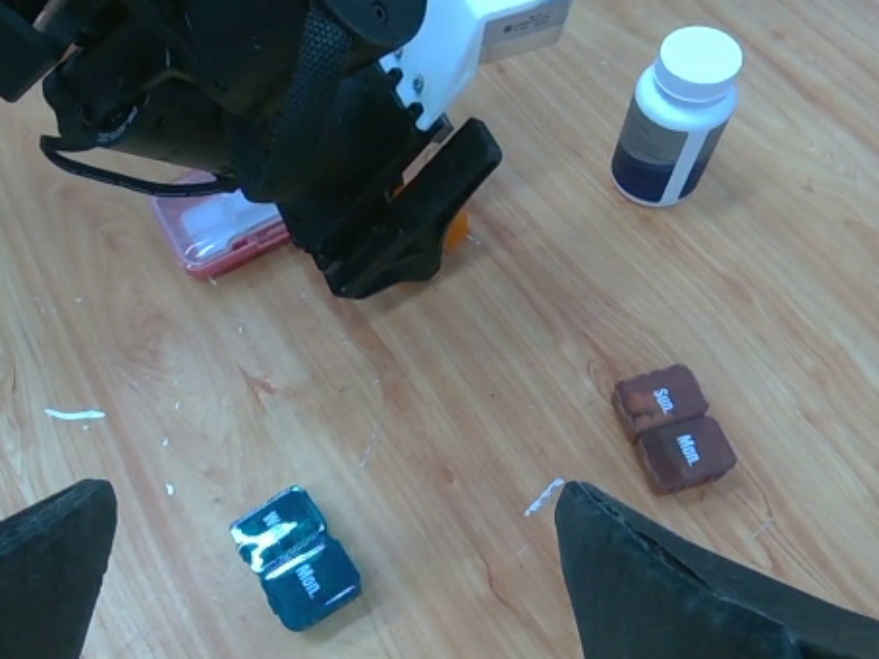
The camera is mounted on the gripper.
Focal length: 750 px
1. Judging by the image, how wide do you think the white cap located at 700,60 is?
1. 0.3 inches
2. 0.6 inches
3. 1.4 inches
3
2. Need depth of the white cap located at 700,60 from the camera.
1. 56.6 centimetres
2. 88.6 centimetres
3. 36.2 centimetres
3
